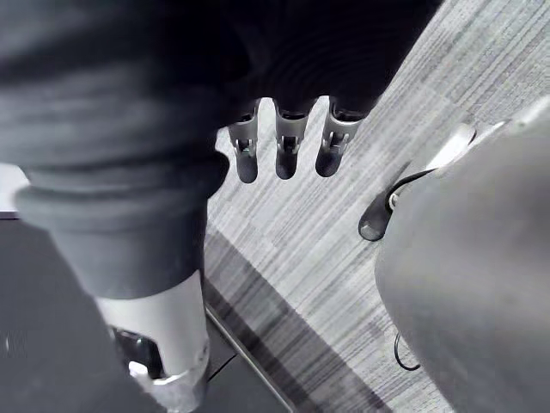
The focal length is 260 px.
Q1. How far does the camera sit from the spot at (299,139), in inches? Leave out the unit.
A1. 6.4

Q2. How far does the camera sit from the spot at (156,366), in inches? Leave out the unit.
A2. 3.3

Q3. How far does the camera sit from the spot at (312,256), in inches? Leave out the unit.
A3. 24.8

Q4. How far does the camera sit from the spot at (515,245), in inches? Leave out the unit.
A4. 4.5

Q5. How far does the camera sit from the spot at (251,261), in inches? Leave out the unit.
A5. 28.1

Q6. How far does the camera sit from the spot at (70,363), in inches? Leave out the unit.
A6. 13.7

